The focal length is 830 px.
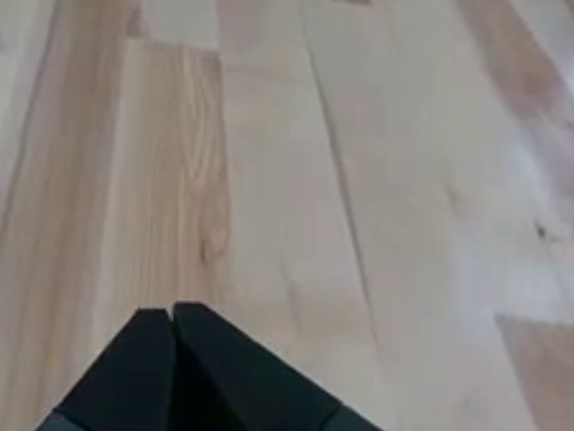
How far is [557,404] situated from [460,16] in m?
0.270

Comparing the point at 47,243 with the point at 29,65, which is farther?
the point at 29,65

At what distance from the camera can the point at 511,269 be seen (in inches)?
12.54

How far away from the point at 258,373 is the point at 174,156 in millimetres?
235

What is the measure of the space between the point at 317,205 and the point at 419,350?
0.228 feet

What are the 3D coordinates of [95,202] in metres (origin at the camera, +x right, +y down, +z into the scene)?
(-0.066, -0.004, 0.279)

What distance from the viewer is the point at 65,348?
22.9cm

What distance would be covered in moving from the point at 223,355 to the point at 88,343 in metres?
0.153

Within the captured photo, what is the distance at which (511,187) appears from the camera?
1.188ft

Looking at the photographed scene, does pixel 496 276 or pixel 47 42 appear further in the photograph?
pixel 47 42

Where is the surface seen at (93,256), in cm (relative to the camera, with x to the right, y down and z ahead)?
(-6.2, 1.3, 25.9)

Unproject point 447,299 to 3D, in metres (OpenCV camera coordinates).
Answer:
(0.051, 0.028, 0.296)

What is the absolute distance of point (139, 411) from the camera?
7.3cm

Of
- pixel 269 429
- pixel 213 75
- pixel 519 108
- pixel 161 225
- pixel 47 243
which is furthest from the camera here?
pixel 519 108

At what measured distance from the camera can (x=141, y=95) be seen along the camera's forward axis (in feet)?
1.110

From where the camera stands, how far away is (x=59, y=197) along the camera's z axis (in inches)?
10.87

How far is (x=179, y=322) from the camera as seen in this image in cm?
10.0

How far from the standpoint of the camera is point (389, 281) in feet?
0.964

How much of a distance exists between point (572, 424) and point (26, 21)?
0.867 ft

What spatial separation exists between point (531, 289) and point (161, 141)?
5.55 inches

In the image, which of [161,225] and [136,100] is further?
[136,100]

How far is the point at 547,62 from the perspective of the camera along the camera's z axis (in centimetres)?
46.7

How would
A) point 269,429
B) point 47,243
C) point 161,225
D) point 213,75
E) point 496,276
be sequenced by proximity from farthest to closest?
point 213,75
point 496,276
point 161,225
point 47,243
point 269,429
